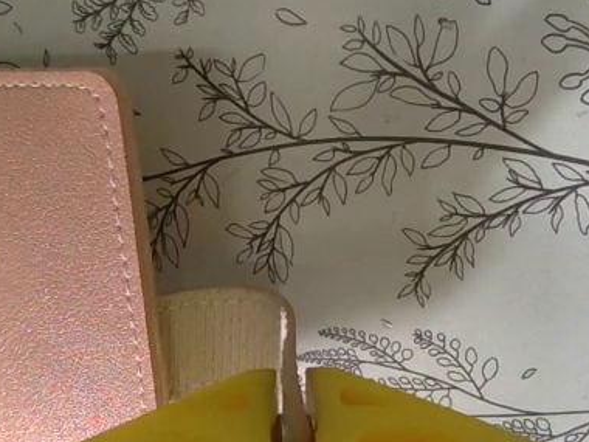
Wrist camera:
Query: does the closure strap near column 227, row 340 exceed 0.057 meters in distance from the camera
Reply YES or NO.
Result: YES
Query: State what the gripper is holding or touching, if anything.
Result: It appears to be gripping the edge of a beige stitched flap.
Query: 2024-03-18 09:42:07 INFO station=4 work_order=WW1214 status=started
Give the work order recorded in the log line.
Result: WW1214
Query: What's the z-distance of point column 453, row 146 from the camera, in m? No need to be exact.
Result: 0.10
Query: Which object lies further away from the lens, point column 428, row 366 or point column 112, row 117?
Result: point column 428, row 366
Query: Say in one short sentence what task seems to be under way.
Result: The gripper seems to be moving or opening a flap by its edge.
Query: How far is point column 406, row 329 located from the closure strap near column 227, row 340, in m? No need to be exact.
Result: 0.04
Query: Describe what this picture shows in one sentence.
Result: A shiny pink stitched item with a beige flap lies on a white surface printed with dark leafy branches, with two yellow gripper fingers at the bottom edge.
